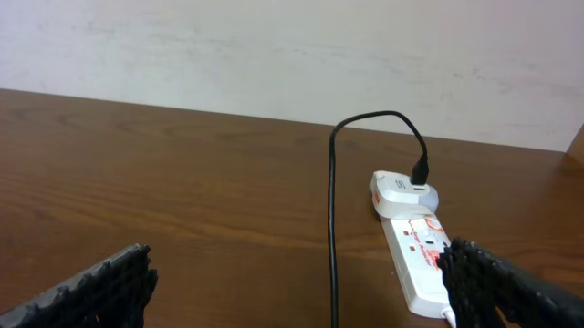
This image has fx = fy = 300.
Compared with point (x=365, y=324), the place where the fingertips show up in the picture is higher.
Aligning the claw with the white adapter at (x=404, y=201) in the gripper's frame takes 0.128 m right and 0.106 m down.
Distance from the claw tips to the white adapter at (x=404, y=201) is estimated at 0.270 m.
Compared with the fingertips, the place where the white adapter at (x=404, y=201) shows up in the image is higher.
